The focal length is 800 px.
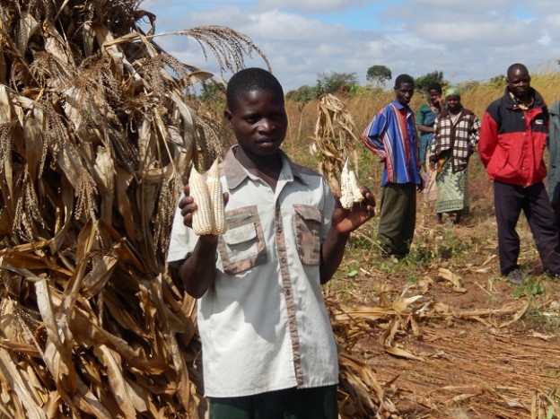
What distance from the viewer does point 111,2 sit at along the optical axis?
3.42 metres

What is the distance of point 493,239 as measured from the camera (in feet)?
27.7

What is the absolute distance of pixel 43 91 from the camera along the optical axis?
3100mm

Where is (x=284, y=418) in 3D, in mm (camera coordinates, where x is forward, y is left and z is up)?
(2357, -15, -617)

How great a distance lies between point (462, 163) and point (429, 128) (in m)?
1.05

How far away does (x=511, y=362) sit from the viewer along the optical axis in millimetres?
4758

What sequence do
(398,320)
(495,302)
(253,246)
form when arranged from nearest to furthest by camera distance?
(253,246)
(398,320)
(495,302)

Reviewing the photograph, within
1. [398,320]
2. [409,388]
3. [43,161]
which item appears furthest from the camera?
[398,320]

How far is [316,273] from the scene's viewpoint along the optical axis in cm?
238

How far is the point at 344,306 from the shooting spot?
5.45 metres

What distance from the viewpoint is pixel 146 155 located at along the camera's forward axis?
319 cm

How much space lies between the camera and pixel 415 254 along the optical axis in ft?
24.3

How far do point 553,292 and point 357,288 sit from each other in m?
1.52

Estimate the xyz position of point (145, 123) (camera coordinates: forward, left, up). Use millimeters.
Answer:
(3168, 532, 342)

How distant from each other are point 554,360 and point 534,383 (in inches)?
19.5

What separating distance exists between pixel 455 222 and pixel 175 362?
6.97 metres

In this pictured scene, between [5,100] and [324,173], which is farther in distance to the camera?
[324,173]

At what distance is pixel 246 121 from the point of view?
2297mm

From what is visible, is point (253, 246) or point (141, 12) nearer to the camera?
point (253, 246)

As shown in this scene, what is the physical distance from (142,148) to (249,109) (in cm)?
101

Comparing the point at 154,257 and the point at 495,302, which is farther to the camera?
the point at 495,302

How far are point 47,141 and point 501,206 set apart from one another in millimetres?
4336

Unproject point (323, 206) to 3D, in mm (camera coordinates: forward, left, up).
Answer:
(2455, -134, 8)
